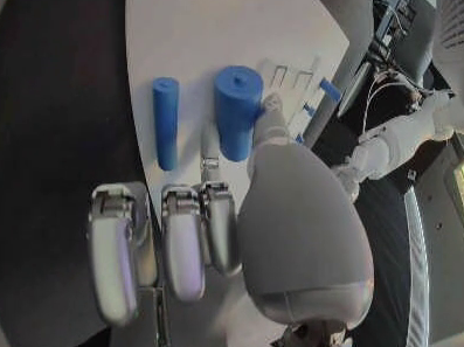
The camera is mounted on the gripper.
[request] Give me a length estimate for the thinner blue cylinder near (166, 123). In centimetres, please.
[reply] 4.8 cm
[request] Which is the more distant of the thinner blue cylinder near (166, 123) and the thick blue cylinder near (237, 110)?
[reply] the thick blue cylinder
